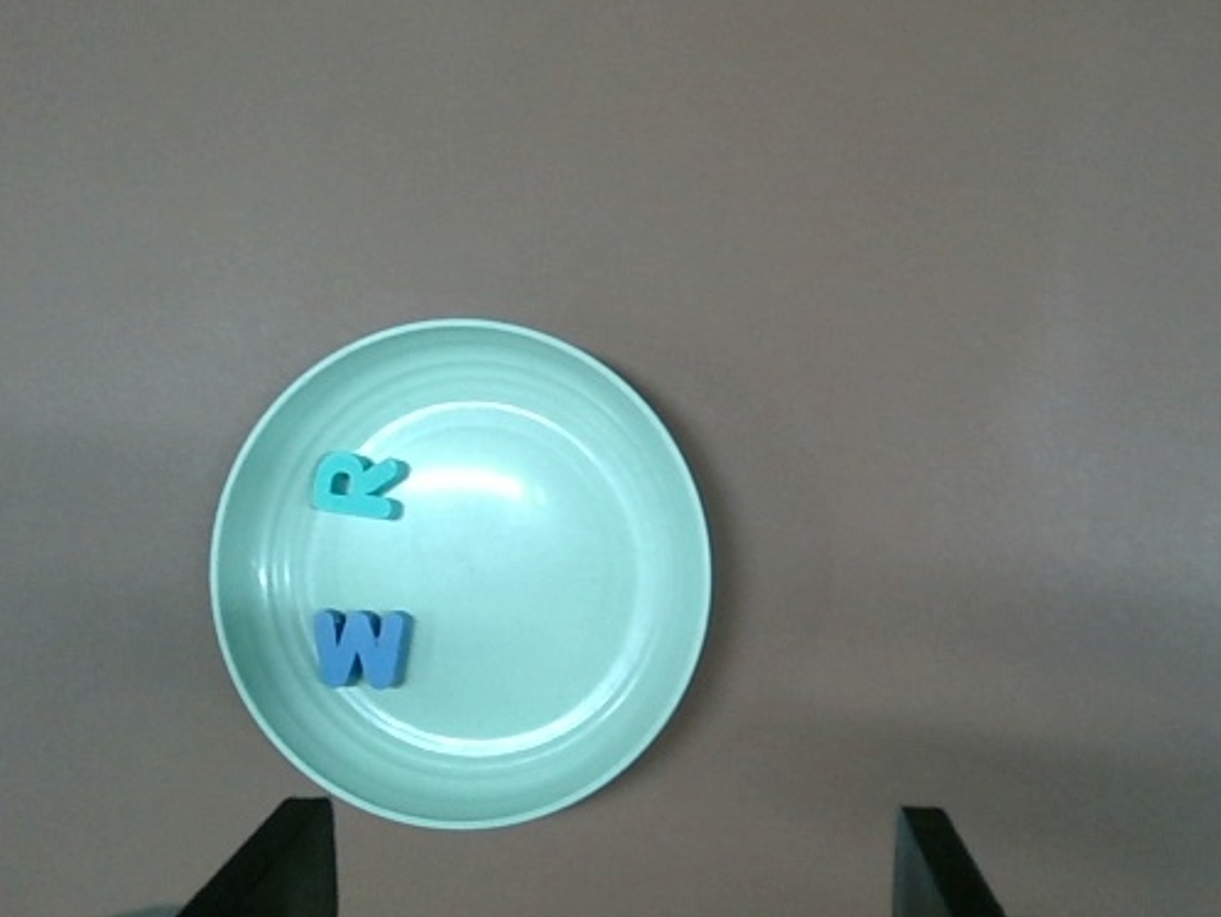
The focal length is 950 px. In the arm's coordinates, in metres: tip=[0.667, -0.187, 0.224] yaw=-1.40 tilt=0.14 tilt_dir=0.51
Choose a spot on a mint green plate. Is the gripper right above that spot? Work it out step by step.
Mint green plate: pixel (597, 628)
Spot straight below the gripper: (677, 679)
Offset right in the image ≈ -0.033 m
Offset up in the image ≈ 0.018 m
Image right, in the arm's axes = (cos(yaw), sin(yaw)) = (cos(-1.40), sin(-1.40)) = (0.170, -0.985)
Image up, in the arm's axes = (-sin(yaw), cos(yaw)) = (0.985, 0.170)
Move = offset right · image right + offset up · image up = -0.033 · (0.170, -0.985) + 0.018 · (0.985, 0.170) = (0.012, 0.036) m
Target = tip + move = (0.667, -0.187) + (0.012, 0.036) = (0.679, -0.151) m
Distance to move = √(0.012² + 0.036²) = 0.038 m
Lined up (within 0.02 m)? 0.038 ≥ 0.02, so no
